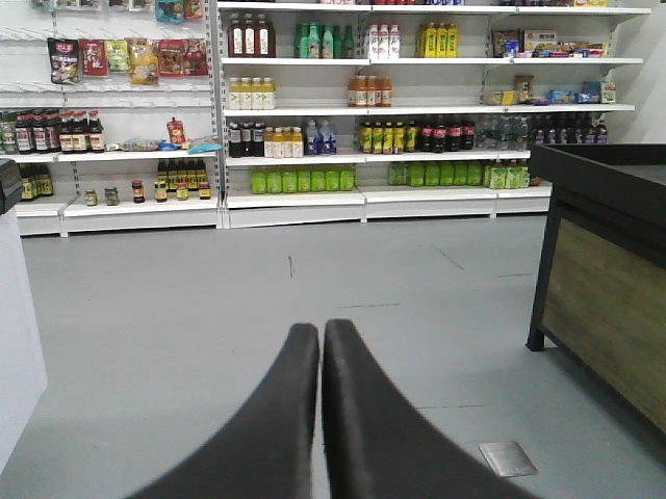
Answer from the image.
Prompt: From the camera, how far is the plain grey floor near (209,301) (feet)? Use a full sentence.
Response: The plain grey floor near (209,301) is at a depth of 7 ft.

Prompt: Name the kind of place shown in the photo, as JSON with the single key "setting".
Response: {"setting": "store"}

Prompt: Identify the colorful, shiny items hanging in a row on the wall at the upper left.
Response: Snack bags

Prompt: Compute the depth of the surface at (135,53) in camera coordinates. Give it in feet. Use a full sentence.
Response: The range from the camera to the surface at (135,53) is 10 ft.

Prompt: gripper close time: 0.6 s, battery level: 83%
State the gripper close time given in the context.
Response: The gripper close time is 0.6 s.

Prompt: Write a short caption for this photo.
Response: Stocked shop shelves across an open floor

